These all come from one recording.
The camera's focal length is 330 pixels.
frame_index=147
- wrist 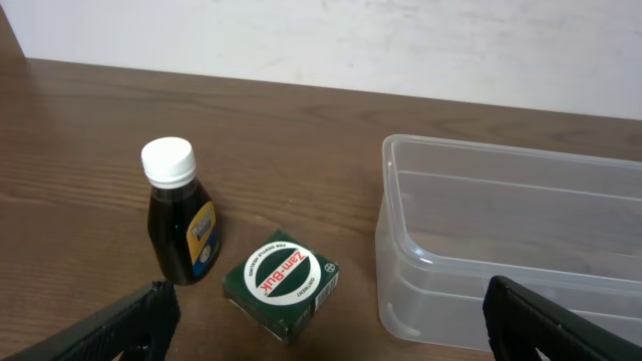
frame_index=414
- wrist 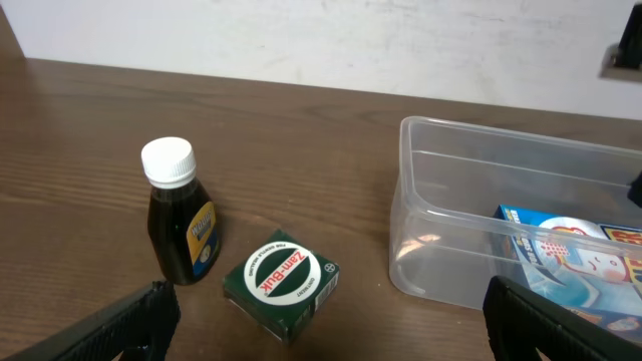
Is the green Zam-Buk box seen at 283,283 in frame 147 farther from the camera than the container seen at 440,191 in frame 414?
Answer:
no
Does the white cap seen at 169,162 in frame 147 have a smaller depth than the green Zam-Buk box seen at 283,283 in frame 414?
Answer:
yes
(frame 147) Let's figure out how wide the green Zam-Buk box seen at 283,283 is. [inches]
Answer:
2.5 inches
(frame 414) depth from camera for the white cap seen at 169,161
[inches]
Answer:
7.8 inches
